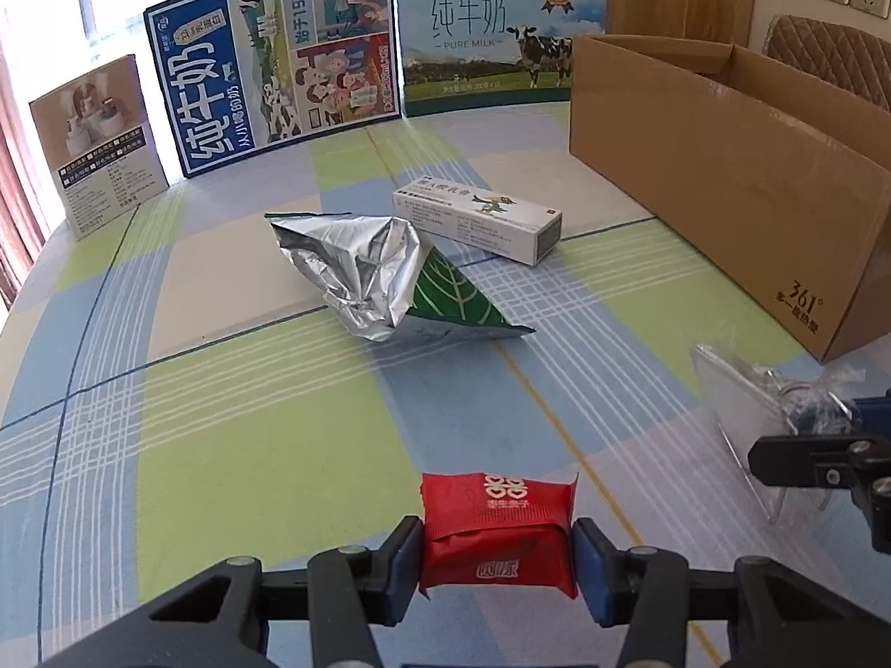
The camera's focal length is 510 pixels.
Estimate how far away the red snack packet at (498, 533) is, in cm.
15.6
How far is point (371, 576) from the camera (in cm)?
10.4
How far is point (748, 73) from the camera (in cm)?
42.3
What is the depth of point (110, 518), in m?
0.205
